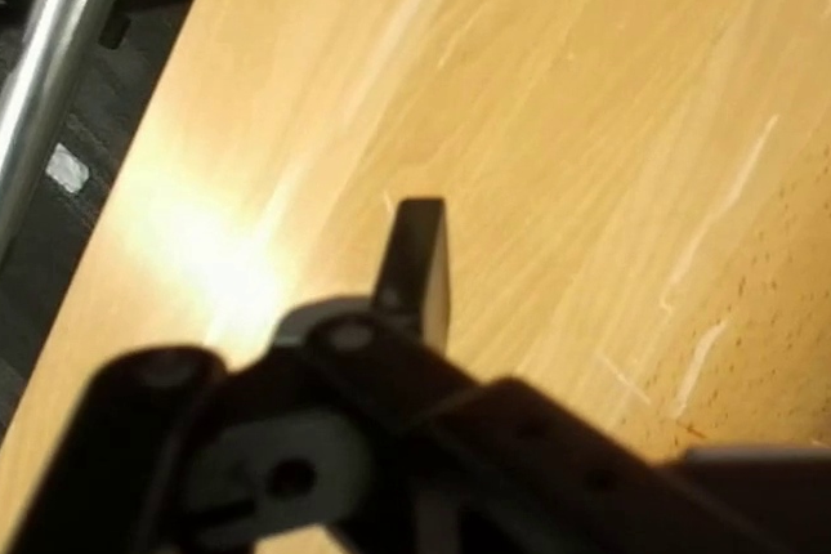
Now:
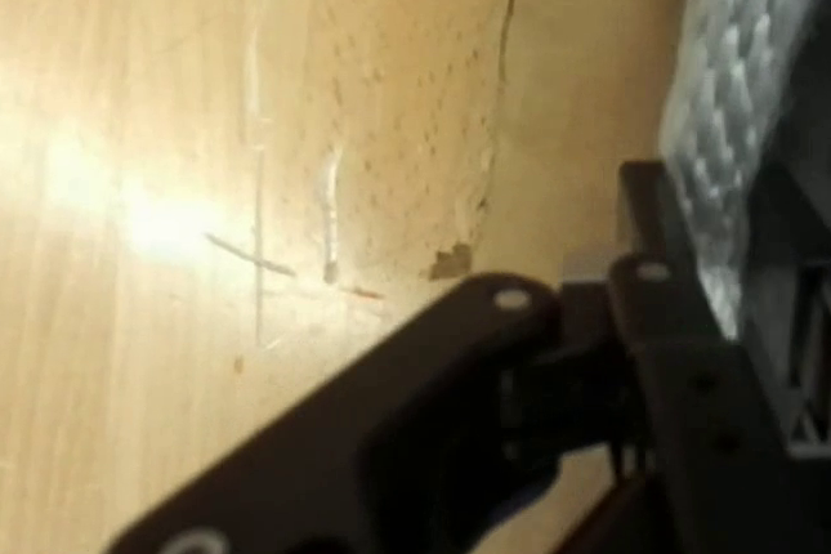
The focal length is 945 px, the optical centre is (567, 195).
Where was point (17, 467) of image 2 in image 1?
hidden
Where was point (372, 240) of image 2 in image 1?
[718, 394]
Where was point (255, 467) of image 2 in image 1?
on the gripper
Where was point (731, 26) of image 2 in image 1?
out of view
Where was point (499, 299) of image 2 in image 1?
on the gripper
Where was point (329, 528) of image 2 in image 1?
on the gripper
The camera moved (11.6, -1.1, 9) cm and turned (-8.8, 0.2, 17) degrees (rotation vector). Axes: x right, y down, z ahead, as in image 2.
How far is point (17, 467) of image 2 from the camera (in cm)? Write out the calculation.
Match in image 1: hidden, so can't triangulate
Estimated depth ≈ 28.7 cm
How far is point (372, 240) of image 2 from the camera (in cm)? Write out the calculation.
Match in image 1: (718, 394)
Lens distortion: small
Without the rotation = (718, 394) rotated by (8.8, -0.2, -17) degrees = (742, 197)
Parallax in x = 742 − 372 = 370 px
Pixels from centre = 742 − 567 = 175 px
Depth = (focal length × move right − pixels from centre × move ahead) / parallax = (945 × 11.6 − 175 × 9) / 370 = (10962 − 1575) / 370 = 9387 / 370 = 25.4 cm
